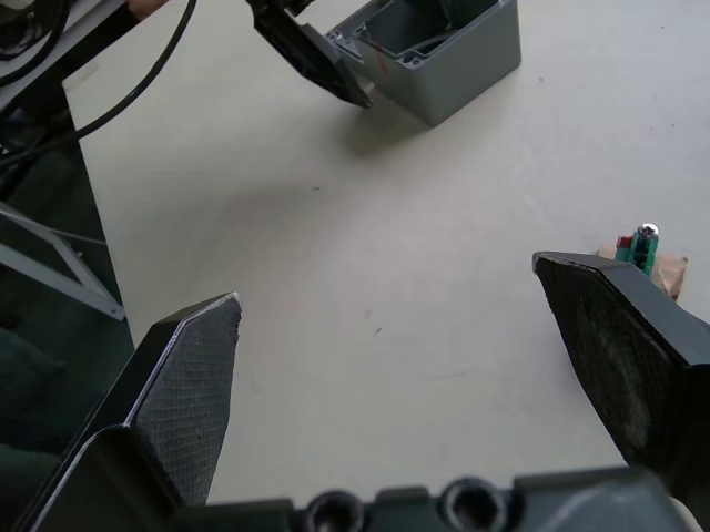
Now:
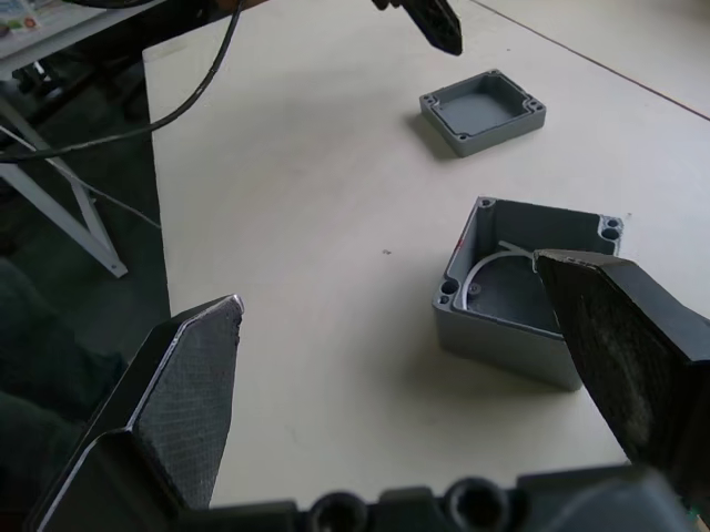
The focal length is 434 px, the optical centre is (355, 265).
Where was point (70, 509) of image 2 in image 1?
on the gripper
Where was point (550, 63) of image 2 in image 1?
out of view
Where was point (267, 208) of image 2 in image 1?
[201, 184]
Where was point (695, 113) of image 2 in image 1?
out of view
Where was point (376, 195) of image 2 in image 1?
[300, 139]
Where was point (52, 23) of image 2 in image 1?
out of view
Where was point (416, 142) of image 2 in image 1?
hidden
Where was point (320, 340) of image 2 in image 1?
[266, 284]
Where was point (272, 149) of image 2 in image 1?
[197, 129]
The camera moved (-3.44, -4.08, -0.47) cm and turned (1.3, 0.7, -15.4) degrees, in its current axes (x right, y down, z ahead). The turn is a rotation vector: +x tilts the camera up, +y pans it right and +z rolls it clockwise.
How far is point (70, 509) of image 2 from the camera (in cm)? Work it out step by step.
Same point in image 1: it moves with the camera, so can't triangulate
Depth by eye ≈ 5.8 cm
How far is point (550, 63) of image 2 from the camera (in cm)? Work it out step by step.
Same point in image 1: out of view, so can't triangulate
Depth by eye ≈ 39.0 cm
